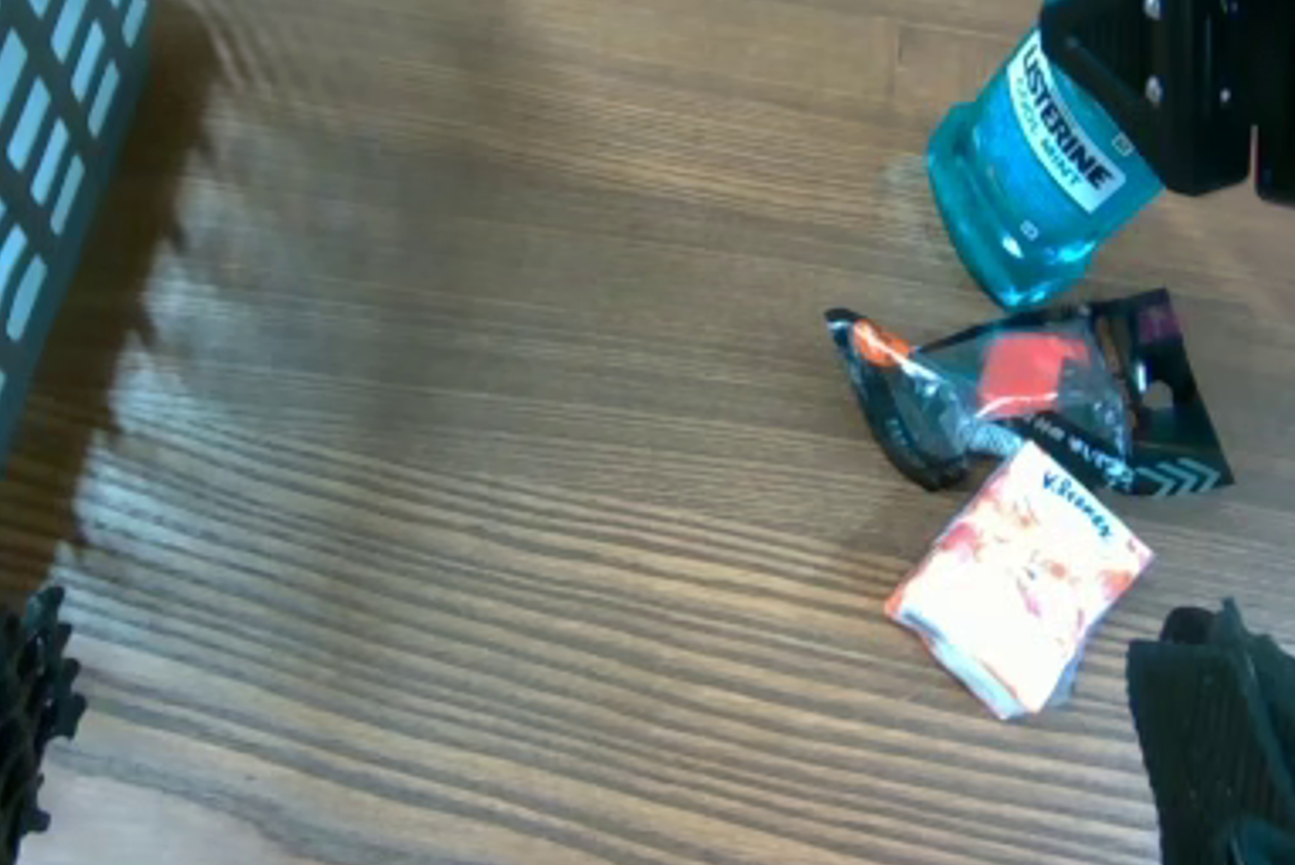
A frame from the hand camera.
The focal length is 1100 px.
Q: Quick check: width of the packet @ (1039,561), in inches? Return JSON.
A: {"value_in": 2.0}
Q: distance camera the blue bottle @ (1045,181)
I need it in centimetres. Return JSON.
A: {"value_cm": 36.0}
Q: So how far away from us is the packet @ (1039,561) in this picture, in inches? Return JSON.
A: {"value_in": 13.7}
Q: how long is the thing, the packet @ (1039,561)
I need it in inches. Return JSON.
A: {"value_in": 2.9}
